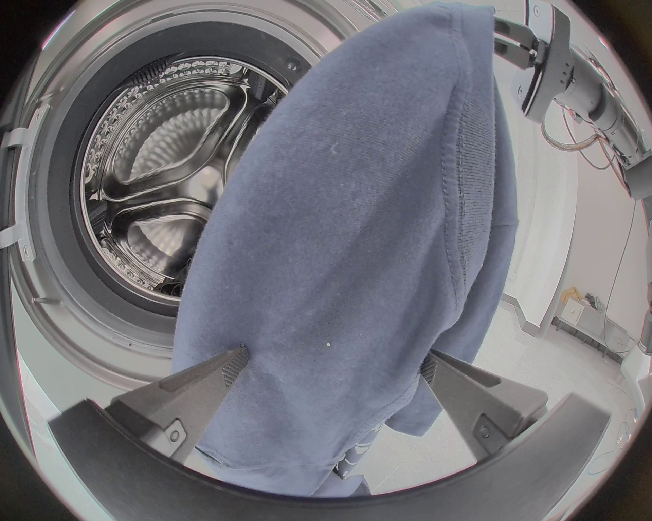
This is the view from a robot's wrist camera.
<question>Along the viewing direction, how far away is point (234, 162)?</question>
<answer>327 millimetres</answer>
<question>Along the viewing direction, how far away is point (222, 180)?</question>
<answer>320 millimetres</answer>
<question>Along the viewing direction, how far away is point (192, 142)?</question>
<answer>261 millimetres</answer>
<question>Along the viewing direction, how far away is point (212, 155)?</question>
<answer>292 millimetres</answer>
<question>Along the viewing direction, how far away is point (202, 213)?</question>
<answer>329 millimetres</answer>
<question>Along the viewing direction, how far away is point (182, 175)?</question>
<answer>272 millimetres</answer>
